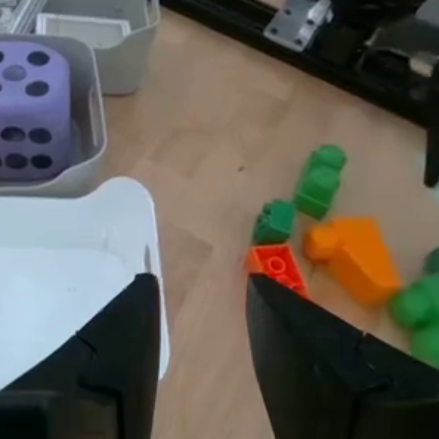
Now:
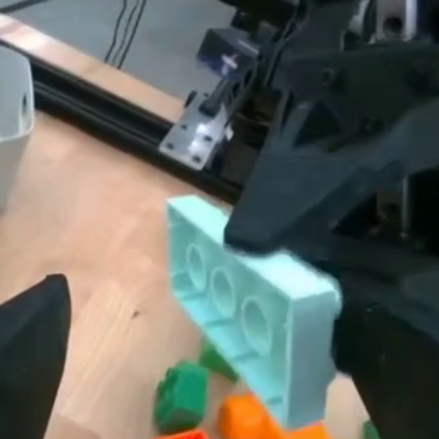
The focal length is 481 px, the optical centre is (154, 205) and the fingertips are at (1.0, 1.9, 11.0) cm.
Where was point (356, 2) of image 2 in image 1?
out of view
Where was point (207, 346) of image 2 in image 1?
[298, 192]
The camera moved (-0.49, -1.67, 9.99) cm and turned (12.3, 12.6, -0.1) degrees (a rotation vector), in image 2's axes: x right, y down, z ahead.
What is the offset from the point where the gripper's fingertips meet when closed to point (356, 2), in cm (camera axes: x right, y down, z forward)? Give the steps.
In image 1: out of view, so can't triangulate
Estimated depth: about 15.0 cm
Right of the camera = (x - centre x) * depth / focal length = (356 - 154) * 15.0 / 481 = 6.3 cm
Down from the camera = (y - centre y) * depth / focal length = (2 - 205) * 15.0 / 481 = -6.3 cm
Offset = (right, down, depth) - fingertips = (6.3, -6.3, 15.0) - (1.0, 1.9, 11.0) = (5.3, -8.2, 4.0) cm
Would the fingertips close on that exact spot? no
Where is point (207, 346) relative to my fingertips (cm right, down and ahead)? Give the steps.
In image 1: (298, 192)
Lens distortion: small
With the camera's turn undone = (298, 192) rotated by (-12.3, -12.6, 0.1) degrees = (189, 295)
Shift in y = 295 - 346 = -51 px
Pixels from centre = 295 - 205 = 90 px
Depth = (focal length * move down - pixels from centre * move ahead) / shift = (481 * (-1.67) - 90 * 9.99) / (-51) = (-803.27 - 899.1) / (-51) = -1702.37 / (-51) = 33.4 cm
Right of the camera = (x - centre x) * depth / focal length = (207 - 154) * 33.4 / 481 = 3.7 cm
Down from the camera = (y - centre y) * depth / focal length = (346 - 205) * 33.4 / 481 = 9.8 cm
Offset = (right, down, depth) - fingertips = (3.7, 9.8, 33.4) - (1.0, 1.9, 11.0) = (2.7, 7.9, 22.4) cm
Would the fingertips close on that exact spot? no
